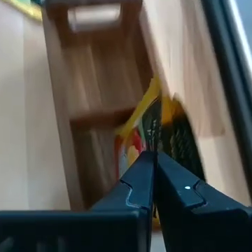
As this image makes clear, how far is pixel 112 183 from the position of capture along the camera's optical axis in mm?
185

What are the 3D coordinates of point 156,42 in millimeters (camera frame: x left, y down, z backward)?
(-31, -84, -226)

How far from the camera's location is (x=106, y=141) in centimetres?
19.2

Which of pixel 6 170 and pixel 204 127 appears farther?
pixel 204 127

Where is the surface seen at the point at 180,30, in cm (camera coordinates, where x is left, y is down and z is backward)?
(-5.7, -9.9, -23.2)

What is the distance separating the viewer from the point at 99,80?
0.669 ft

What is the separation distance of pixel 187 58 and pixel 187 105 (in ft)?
0.166

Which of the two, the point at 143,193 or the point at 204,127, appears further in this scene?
the point at 204,127

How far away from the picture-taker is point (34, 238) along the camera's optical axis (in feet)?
0.113

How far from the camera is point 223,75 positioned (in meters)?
0.219

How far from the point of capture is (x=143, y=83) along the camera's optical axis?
0.200m

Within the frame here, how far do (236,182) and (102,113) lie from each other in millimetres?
132

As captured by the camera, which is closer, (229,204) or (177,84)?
(229,204)

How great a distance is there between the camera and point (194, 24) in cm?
23.5

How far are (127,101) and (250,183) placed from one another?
0.130 meters

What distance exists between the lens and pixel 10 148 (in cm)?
18.8
